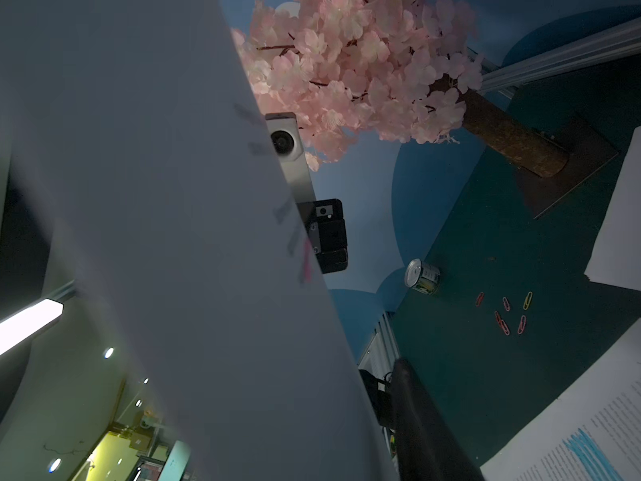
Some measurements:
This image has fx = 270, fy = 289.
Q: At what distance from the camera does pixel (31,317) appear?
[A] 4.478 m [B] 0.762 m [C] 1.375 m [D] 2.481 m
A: B
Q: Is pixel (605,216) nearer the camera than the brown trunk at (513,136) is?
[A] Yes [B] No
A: A
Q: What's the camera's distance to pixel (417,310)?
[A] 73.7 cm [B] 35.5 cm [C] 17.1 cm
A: A
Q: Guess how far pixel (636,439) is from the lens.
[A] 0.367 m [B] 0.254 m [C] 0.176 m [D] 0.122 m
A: B
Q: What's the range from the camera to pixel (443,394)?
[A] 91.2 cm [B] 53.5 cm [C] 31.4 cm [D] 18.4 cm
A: B
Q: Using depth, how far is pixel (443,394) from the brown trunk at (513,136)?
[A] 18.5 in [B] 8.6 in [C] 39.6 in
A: A
